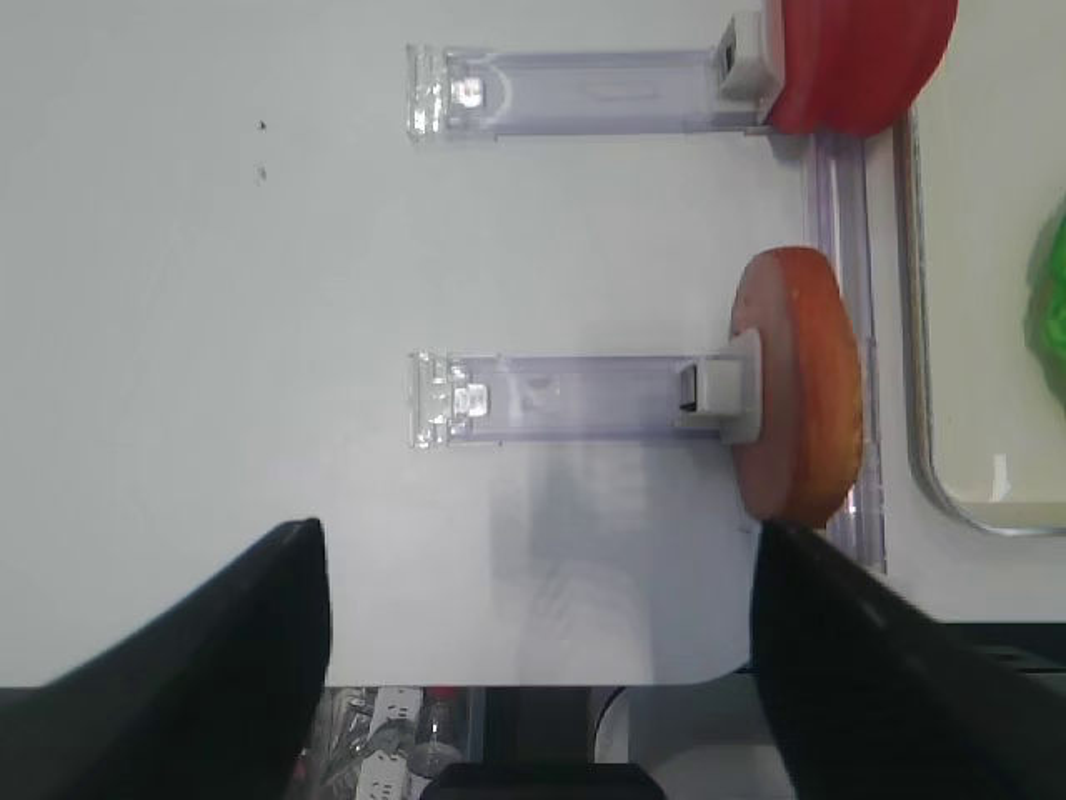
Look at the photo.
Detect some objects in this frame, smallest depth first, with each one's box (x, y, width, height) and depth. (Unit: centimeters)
orange toy food: [731, 247, 132, 281]; 23.9 cm
red plastic object: [770, 0, 188, 135]; 27.5 cm
clear plastic rail: [410, 332, 351, 116]; 29.0 cm
clear plastic rail: [408, 47, 350, 95]; 34.6 cm

